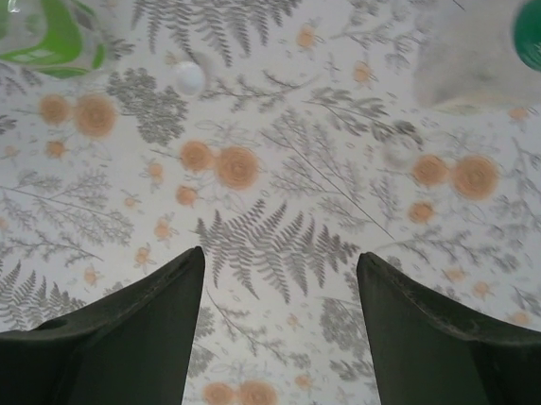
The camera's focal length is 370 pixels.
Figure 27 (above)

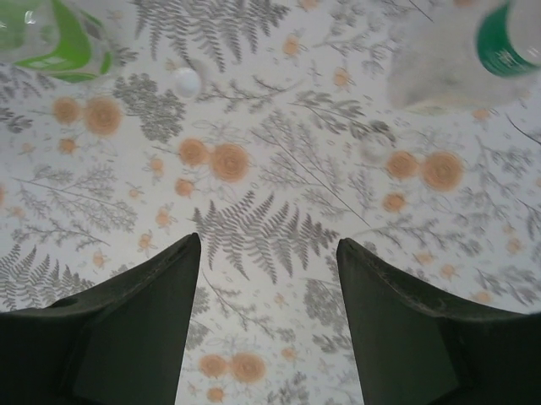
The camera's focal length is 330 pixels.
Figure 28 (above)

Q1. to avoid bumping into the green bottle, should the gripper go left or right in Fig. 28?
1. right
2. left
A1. 1. right

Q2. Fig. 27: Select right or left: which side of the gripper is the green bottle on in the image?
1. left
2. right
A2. 1. left

